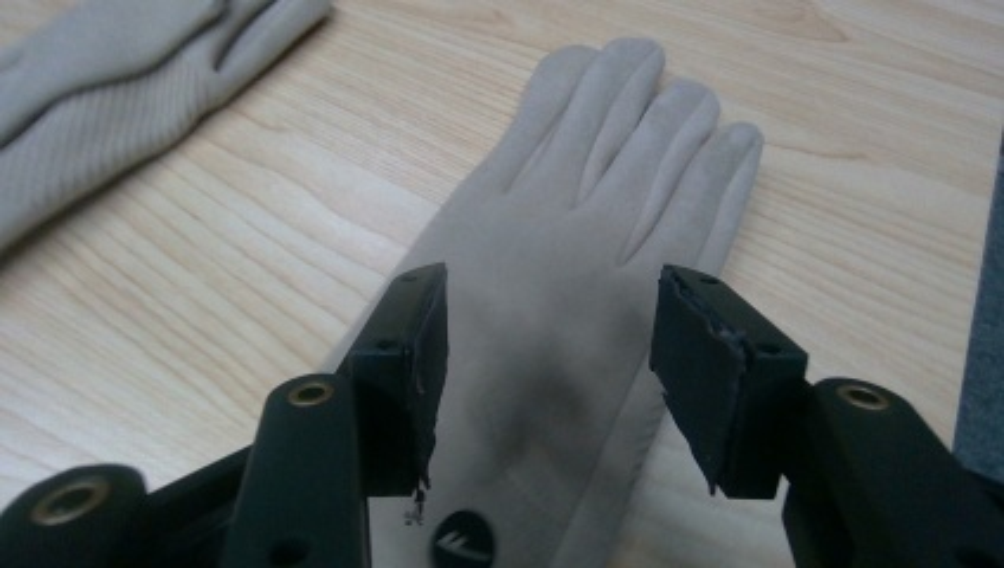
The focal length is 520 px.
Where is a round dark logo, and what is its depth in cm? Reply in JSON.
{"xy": [462, 538], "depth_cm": 10.2}
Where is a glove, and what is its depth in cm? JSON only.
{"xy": [605, 195], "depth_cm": 15.8}
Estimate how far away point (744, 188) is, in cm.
16.3
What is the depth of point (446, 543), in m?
0.101
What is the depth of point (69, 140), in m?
0.162
